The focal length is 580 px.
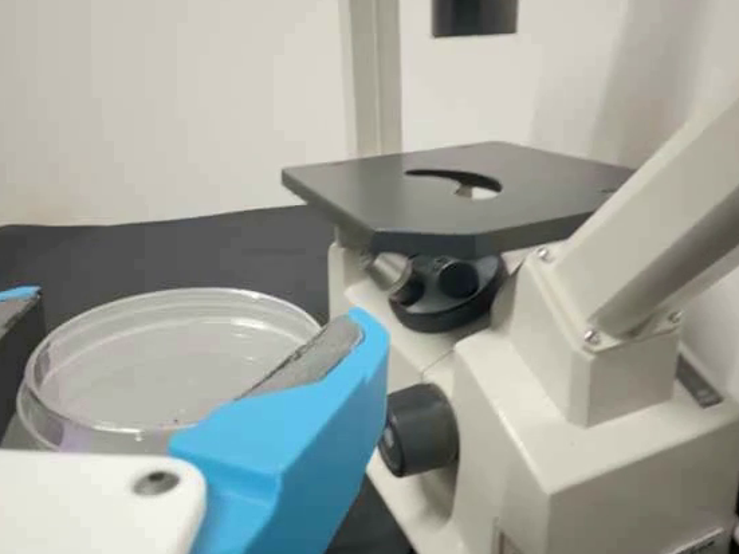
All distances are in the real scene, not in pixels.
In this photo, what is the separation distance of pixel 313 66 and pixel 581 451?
0.915 metres

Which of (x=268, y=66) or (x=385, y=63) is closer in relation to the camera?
(x=385, y=63)

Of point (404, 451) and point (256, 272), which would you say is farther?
point (256, 272)

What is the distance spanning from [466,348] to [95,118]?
906 mm

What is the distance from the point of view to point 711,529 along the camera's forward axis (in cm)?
28.2

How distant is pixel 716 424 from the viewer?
0.256 metres

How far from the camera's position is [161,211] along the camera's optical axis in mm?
1059

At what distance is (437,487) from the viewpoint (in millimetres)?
334

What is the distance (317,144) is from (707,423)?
3.005 ft

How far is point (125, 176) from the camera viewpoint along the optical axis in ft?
3.359

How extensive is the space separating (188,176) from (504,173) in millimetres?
805

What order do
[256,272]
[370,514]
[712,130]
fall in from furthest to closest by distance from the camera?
[256,272] > [370,514] > [712,130]

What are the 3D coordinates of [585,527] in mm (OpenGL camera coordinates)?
(90, -105, -248)

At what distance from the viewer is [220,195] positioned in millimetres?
1073

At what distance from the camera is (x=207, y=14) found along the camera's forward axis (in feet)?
3.108

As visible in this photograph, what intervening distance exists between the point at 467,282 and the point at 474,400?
89 mm

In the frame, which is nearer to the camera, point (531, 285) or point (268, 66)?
point (531, 285)

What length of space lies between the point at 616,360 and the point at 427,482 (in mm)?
148

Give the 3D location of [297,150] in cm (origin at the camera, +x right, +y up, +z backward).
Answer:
(-13.4, 23.4, -107.8)

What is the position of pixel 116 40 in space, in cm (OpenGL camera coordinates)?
(-40.5, 37.8, -93.7)

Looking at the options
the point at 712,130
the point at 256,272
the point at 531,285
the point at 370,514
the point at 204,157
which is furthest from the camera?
the point at 204,157

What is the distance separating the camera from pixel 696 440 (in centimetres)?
25.4

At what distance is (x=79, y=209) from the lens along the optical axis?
102.8 centimetres
